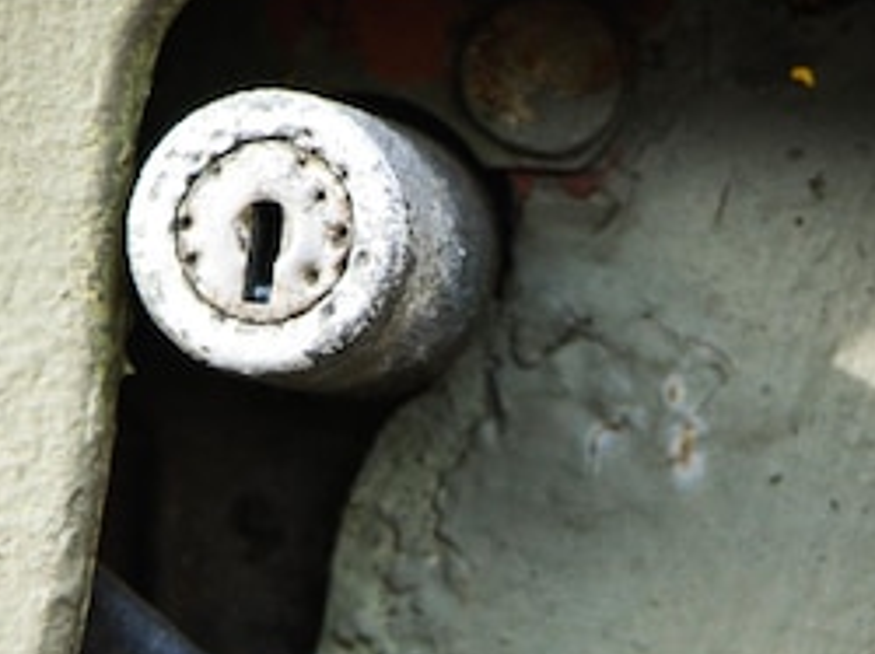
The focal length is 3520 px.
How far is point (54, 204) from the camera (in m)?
0.32
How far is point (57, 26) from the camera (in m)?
0.32
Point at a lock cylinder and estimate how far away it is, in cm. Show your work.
Position in the image: (309, 243)
Edges: (131, 201), (491, 285)
Apparent size = √((491 − 131)² + (285 − 201)²) = 370 px
Physical size ≈ 3.3 cm
Distance from the camera = focal length × physical size ÷ apparent size = 3520 × 3.3 ÷ 370 = 31.4 cm
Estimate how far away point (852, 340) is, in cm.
34.8
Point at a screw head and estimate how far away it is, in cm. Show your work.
Position in the image: (544, 75)
Edges: (460, 82), (621, 71)
Apparent size = √((621 − 460)² + (82 − 71)²) = 161 px
Physical size ≈ 1.6 cm
Distance from the camera = focal length × physical size ÷ apparent size = 3520 × 1.6 ÷ 161 = 35.0 cm
